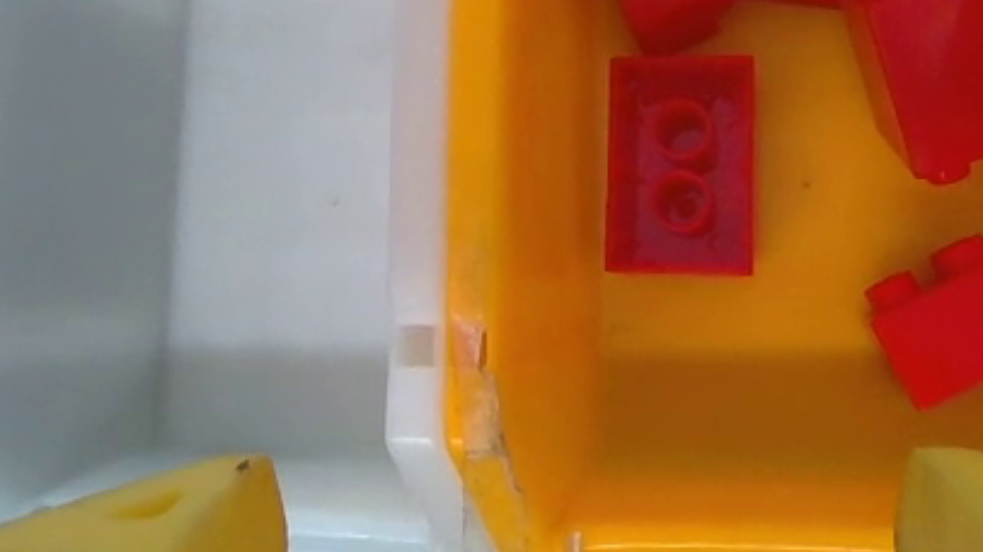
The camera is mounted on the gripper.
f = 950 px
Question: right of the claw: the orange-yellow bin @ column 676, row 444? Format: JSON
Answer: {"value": true}

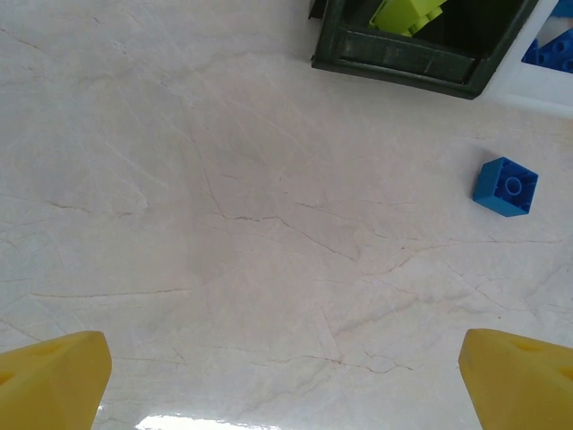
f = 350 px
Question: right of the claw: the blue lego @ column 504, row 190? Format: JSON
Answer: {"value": true}

